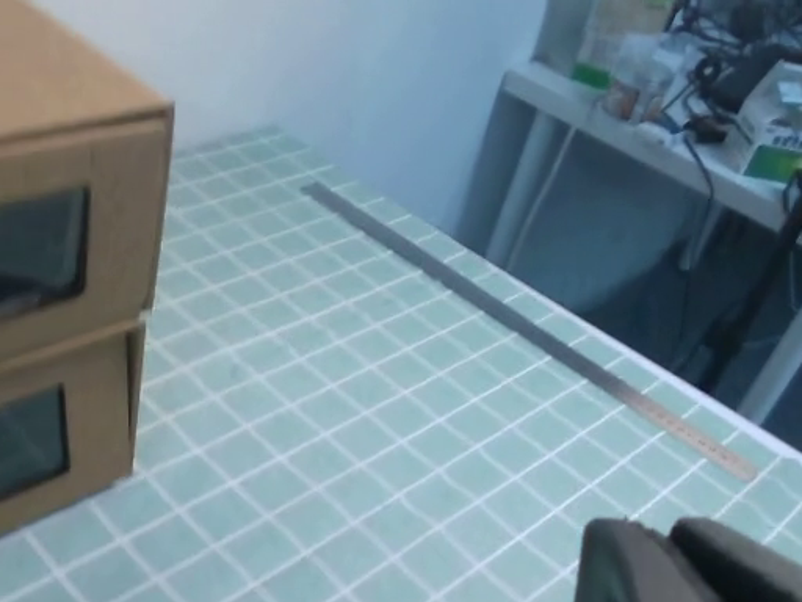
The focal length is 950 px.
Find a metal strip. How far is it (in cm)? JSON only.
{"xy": [536, 328], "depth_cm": 86.7}
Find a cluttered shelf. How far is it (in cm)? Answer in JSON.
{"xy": [675, 110], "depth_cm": 128.0}
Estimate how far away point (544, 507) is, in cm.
70.3
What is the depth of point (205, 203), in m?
0.944
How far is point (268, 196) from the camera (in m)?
0.971
